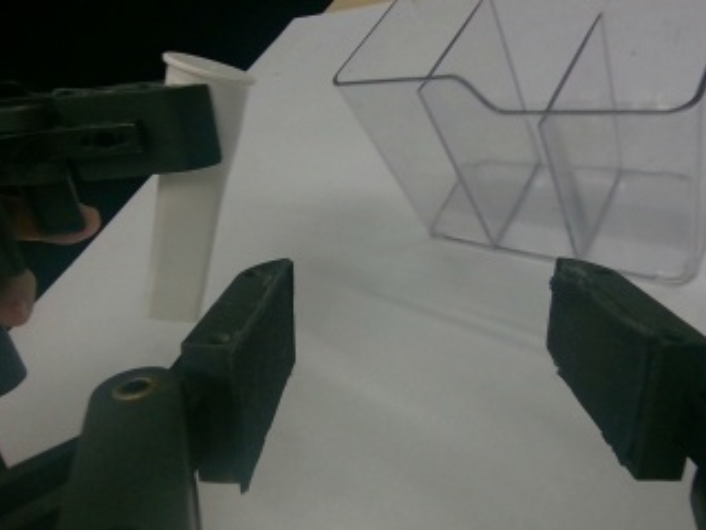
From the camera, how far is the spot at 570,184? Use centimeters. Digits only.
16.2
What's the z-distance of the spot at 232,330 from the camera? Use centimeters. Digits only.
7.3
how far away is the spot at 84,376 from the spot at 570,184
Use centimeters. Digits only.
34.0
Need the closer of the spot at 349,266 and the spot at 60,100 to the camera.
spot at 60,100
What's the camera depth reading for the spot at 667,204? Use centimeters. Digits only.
14.5
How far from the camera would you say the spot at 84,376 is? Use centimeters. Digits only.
34.8
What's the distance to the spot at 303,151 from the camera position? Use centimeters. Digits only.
38.3
